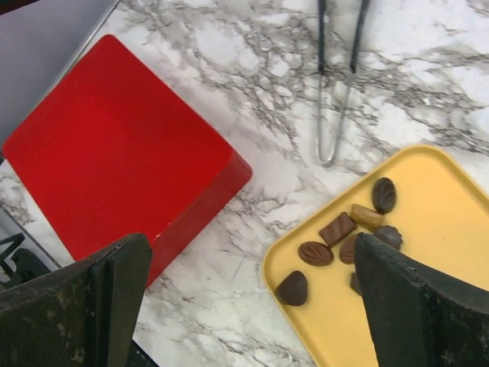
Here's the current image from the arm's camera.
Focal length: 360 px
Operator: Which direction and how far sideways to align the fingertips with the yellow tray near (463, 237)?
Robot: right: 194 mm
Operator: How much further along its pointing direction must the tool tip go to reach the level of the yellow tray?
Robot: 101 mm
